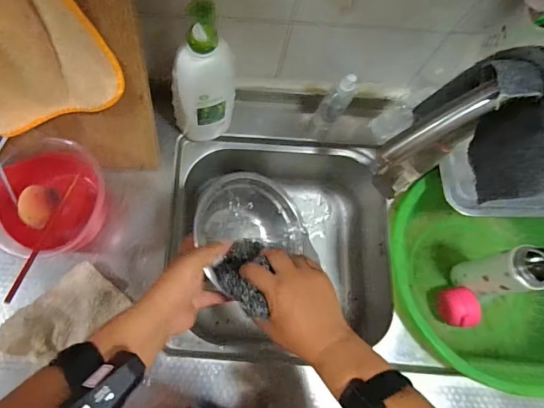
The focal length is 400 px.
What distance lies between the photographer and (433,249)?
0.824 m

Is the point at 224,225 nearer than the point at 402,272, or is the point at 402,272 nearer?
the point at 224,225

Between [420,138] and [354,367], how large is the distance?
222mm

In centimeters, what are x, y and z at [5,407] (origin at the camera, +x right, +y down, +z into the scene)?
(-22.2, 16.9, 31.6)

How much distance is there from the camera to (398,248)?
0.704 m

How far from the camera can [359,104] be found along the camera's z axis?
764 mm

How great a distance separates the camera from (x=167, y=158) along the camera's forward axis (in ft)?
2.183

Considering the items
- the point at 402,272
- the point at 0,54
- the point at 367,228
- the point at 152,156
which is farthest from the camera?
the point at 367,228

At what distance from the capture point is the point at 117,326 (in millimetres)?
374

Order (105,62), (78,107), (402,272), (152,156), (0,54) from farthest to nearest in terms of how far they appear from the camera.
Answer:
(402,272) → (152,156) → (78,107) → (105,62) → (0,54)

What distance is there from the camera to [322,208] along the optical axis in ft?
2.859

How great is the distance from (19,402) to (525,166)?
481mm

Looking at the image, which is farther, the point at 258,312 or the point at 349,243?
the point at 349,243

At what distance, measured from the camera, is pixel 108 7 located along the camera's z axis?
1.281 feet

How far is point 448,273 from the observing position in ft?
2.659

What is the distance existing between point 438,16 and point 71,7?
457mm

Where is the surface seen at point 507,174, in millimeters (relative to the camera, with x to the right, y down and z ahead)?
(211, -28, 404)

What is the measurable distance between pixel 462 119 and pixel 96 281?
1.666ft

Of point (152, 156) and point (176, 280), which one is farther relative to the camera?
point (152, 156)

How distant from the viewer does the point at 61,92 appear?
465 mm

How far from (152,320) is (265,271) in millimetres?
135

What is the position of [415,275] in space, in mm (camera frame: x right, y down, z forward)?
(258, 131, 801)

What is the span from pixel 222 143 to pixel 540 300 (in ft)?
2.052
